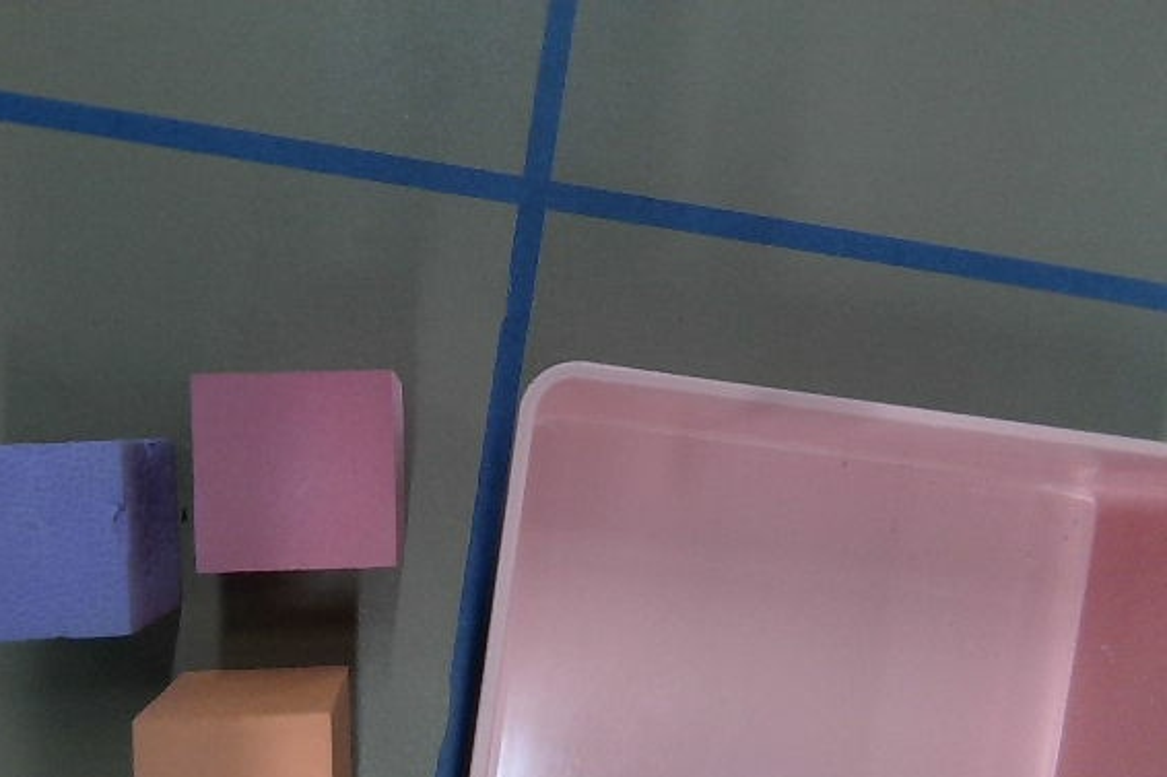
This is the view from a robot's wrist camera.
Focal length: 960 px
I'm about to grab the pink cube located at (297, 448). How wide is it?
~61 mm
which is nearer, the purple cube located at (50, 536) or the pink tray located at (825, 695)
The purple cube
